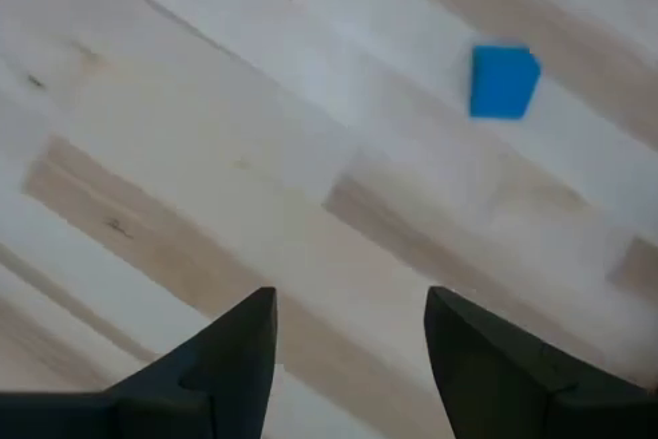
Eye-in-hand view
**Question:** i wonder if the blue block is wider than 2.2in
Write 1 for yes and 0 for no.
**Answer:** 0

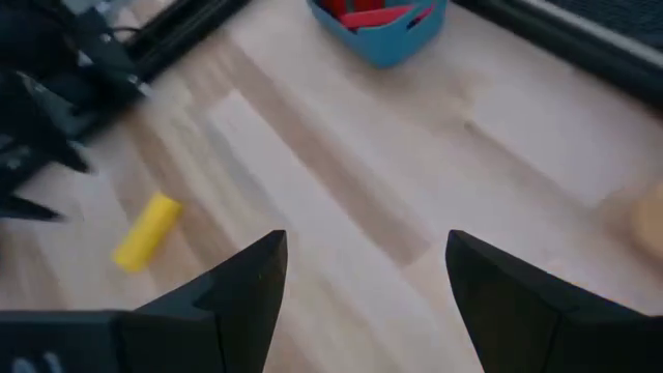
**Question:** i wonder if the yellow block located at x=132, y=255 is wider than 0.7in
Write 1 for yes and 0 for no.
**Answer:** 1

